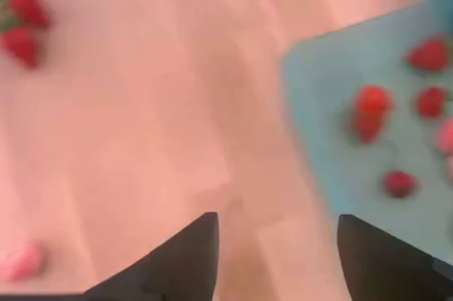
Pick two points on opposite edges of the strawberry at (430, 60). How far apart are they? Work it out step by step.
Actual size ≈ 2.8 cm
Edges: (422, 42), (436, 71)
Apparent size = sqrt((436 - 422)^2 + (71 - 42)^2) = 32 px
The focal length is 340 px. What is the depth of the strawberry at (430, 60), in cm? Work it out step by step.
Depth = focal length * actual size / apparent size = 340 * 2.8 / 32 = 29.7 cm
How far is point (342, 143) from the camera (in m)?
0.299
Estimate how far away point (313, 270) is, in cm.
27.8
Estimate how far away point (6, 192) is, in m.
0.298
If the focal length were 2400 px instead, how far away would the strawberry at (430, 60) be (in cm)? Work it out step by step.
Depth = focal length * actual size / apparent size = 2400 * 2.8 / 32 = 210.0 cm
